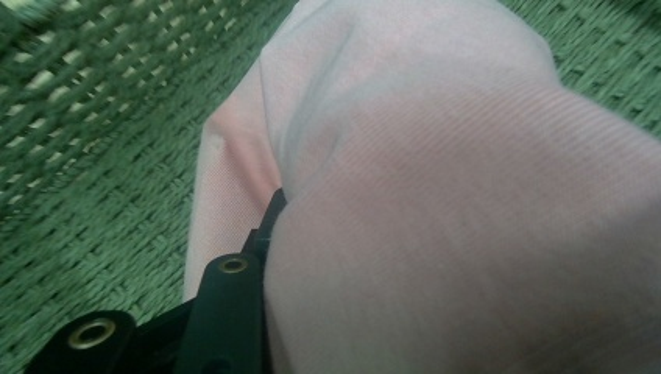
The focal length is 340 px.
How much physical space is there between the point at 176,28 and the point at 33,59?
0.186ft

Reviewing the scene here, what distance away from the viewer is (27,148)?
142 mm

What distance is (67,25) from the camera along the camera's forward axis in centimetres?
12.0

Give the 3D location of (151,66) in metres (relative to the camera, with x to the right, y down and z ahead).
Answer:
(-0.084, -0.057, 0.160)

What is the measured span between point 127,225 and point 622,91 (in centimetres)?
24.6

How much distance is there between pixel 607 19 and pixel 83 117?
10.18 inches

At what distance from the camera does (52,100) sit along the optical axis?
13.5 centimetres

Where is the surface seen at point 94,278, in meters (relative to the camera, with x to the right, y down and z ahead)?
(-0.109, 0.042, 0.155)

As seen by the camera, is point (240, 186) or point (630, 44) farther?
point (630, 44)

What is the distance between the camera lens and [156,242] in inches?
6.19

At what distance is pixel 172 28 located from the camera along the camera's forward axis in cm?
15.3

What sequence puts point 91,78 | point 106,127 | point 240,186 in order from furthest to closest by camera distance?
point 106,127 > point 91,78 > point 240,186

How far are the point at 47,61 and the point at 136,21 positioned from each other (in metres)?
0.04

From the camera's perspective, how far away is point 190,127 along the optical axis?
0.17m

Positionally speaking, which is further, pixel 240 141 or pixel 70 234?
pixel 70 234

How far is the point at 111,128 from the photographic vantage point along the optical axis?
0.551ft

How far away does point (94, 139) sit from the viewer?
0.17 m
